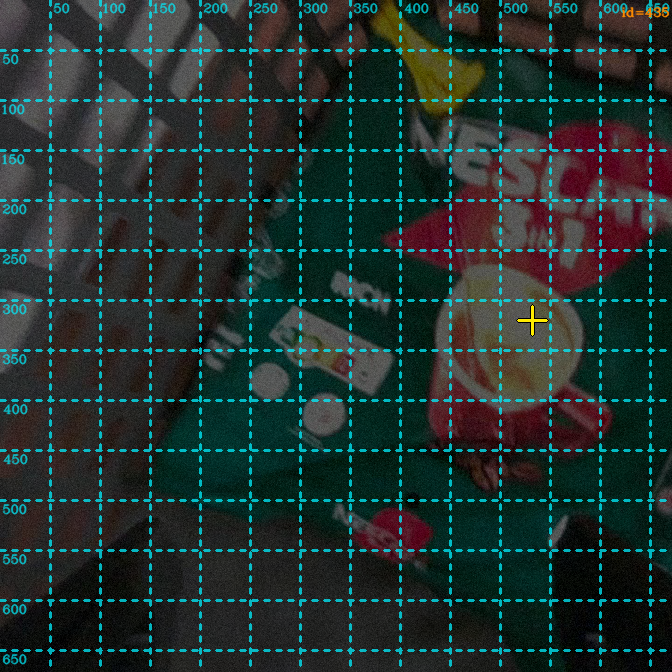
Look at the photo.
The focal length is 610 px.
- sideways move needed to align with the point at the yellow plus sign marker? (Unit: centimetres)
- 5.1 cm to the right
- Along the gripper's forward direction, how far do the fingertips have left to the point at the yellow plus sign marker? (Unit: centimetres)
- Around 11.8 cm
